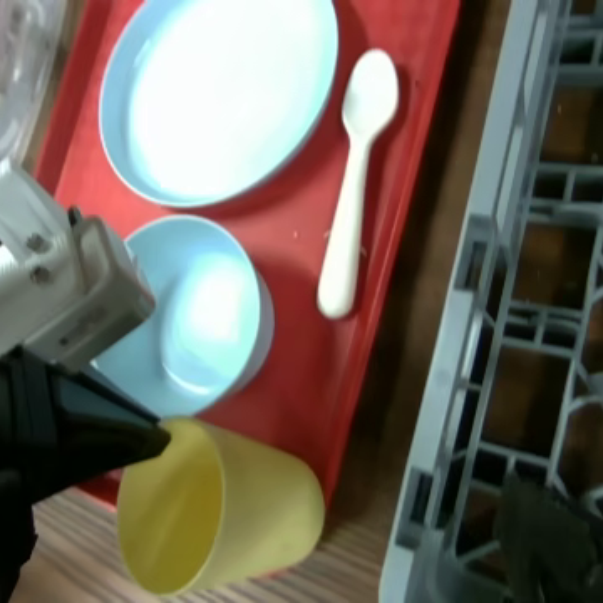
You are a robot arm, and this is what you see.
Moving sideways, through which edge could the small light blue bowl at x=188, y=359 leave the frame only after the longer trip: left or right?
right
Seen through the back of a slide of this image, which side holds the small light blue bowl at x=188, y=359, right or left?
right
